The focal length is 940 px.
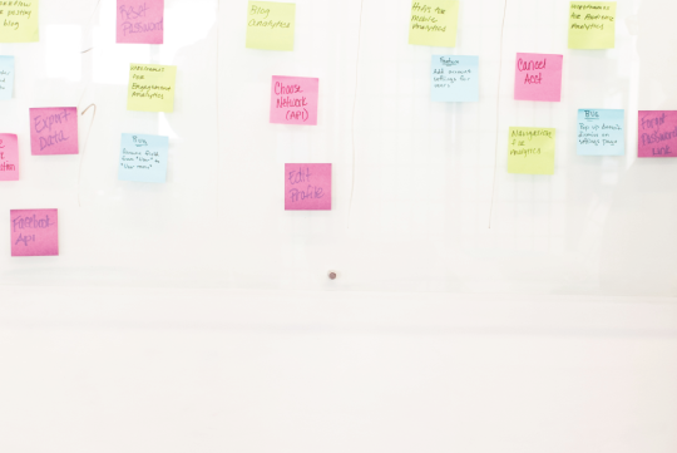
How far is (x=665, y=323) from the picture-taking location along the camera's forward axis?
168 cm

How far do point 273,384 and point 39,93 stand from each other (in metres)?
0.65

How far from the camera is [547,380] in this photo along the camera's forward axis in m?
1.68

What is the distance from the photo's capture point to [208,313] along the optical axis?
5.36ft

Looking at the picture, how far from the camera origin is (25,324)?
1.61 m

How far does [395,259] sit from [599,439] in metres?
0.49

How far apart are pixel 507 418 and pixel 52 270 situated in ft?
2.76

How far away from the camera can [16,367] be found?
1.62 meters

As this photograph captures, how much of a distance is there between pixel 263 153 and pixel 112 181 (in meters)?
0.27

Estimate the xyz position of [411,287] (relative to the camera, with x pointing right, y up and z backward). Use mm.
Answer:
(127, -107, -1648)

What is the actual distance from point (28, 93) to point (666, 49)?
1.10 meters

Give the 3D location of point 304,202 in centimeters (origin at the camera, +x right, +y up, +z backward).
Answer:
(-6, 4, -162)

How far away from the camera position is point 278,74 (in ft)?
5.25

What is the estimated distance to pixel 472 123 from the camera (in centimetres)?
163

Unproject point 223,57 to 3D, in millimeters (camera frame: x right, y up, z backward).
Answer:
(-197, 290, -1593)

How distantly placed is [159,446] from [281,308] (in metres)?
0.33

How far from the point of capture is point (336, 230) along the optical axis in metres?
1.63

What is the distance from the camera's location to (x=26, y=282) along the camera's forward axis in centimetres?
161
